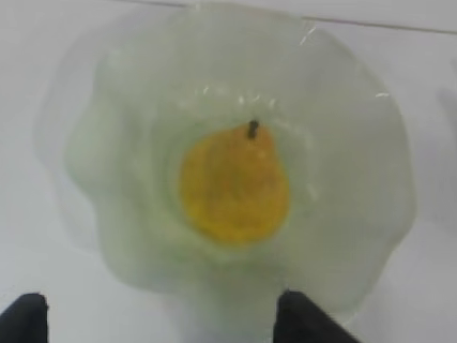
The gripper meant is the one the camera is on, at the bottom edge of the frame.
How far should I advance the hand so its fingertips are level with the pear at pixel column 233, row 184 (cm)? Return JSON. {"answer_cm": 17.6}
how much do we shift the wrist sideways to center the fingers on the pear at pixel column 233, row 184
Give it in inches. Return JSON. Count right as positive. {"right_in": 1.7}
